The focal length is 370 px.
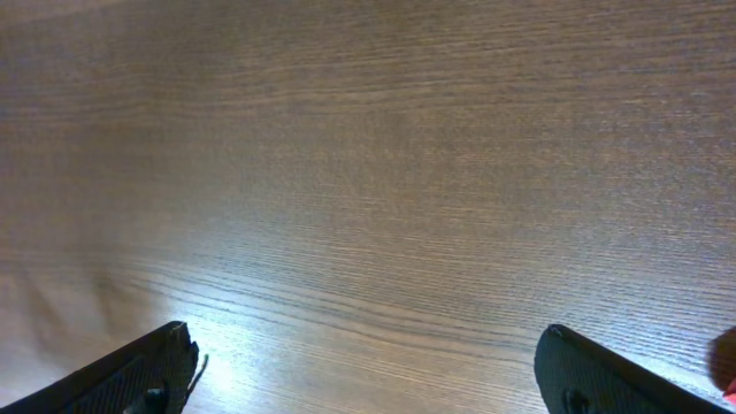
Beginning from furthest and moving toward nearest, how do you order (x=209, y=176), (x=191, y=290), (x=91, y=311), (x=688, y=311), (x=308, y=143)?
(x=91, y=311) → (x=191, y=290) → (x=209, y=176) → (x=308, y=143) → (x=688, y=311)

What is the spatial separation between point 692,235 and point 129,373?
0.861 ft

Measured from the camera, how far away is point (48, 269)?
425 mm

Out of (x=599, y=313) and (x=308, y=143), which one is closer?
(x=599, y=313)

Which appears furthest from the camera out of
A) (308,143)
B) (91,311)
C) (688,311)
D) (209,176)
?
(91,311)

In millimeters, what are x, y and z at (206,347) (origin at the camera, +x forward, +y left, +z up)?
(351, 150, -135)

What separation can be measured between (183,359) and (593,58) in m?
0.24

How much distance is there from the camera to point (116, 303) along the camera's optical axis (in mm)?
389

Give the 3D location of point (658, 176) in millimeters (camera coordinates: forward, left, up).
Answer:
(205, -163, 16)

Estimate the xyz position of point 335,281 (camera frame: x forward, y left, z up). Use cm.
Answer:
(28.9, 2.3, -5.9)

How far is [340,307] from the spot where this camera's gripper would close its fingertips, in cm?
20.2

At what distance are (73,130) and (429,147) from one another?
0.37 metres

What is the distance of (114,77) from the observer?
0.35 m

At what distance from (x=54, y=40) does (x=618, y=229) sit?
1.685 feet

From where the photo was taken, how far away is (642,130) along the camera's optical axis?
20.5 centimetres

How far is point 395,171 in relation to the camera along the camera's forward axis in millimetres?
260

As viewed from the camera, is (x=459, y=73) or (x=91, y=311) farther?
(x=91, y=311)

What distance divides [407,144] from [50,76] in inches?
15.11

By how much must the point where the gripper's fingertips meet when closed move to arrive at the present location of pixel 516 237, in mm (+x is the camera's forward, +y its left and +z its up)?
(142, -97, 15)

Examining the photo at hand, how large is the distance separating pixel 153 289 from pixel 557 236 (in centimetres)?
36.0

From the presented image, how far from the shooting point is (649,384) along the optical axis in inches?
2.46

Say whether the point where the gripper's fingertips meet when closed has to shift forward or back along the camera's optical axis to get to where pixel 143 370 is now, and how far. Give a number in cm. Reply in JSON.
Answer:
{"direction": "back", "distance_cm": 2.0}

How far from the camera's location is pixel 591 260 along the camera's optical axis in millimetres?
223

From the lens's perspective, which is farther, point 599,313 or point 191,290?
point 191,290

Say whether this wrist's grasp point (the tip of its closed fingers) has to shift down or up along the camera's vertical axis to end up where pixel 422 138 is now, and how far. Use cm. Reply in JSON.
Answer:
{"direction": "up", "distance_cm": 8.0}

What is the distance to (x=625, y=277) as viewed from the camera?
0.716ft

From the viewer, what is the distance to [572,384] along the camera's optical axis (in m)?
0.08
